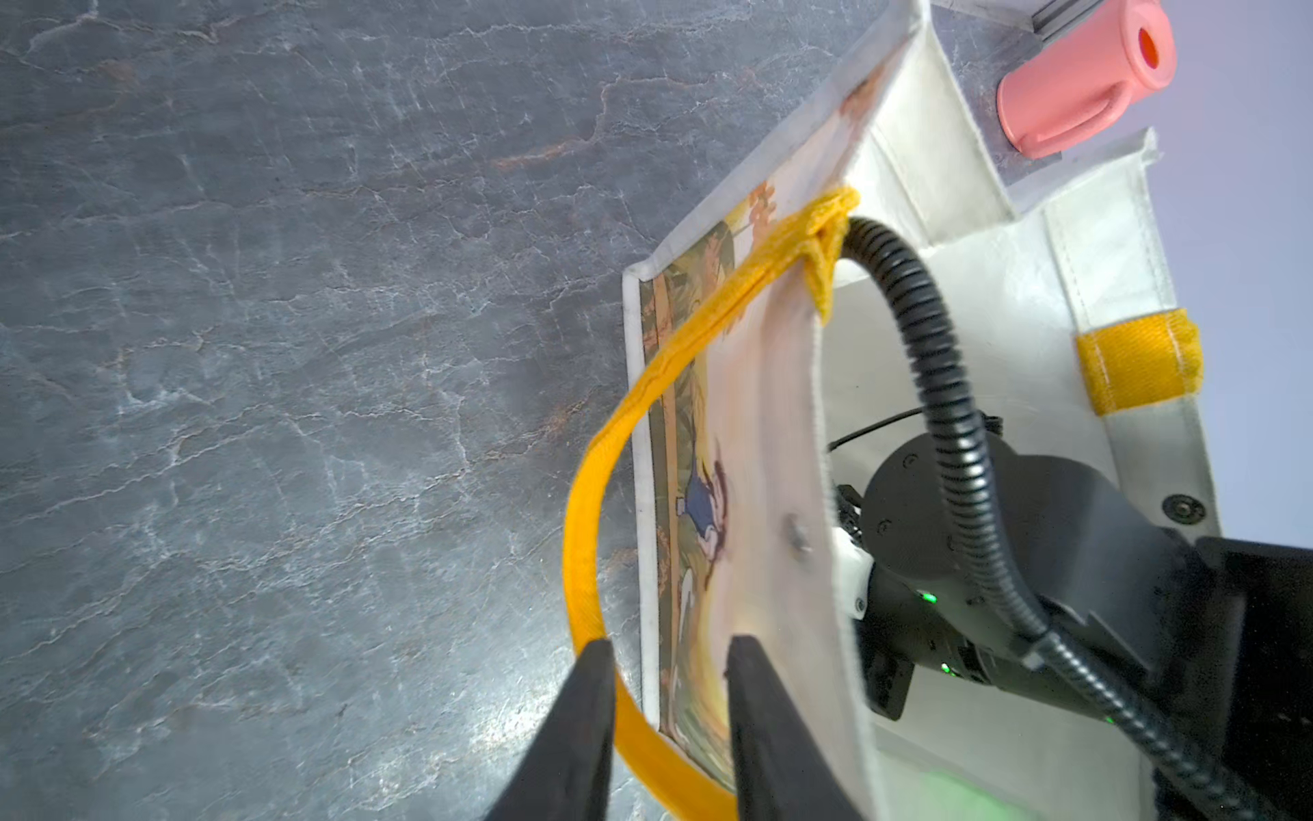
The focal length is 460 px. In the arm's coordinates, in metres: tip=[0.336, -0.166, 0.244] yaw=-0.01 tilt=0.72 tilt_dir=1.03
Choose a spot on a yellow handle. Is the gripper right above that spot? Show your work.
Yellow handle: at (699, 791)
Spot straight below the gripper: (661, 665)
Offset right in the image ≈ 0.008 m
Offset up in the image ≈ -0.025 m
Image right, in the arm's axes = (cos(yaw), sin(yaw)) = (cos(-0.01), sin(-0.01)) = (1.000, -0.010)
Image up, in the arm's axes = (-sin(yaw), cos(yaw)) = (0.010, 1.000)
Move = offset right × image right + offset up × image up = 0.008 × (1.000, -0.010) + (-0.025) × (0.010, 1.000) = (0.008, -0.025) m
New position = tip + move = (0.336, -0.166) + (0.008, -0.025) = (0.344, -0.191) m
Distance to move = √(0.008² + (-0.025)²) = 0.026 m
Lined up (within 0.02 m)? 0.026 ≥ 0.02, so no
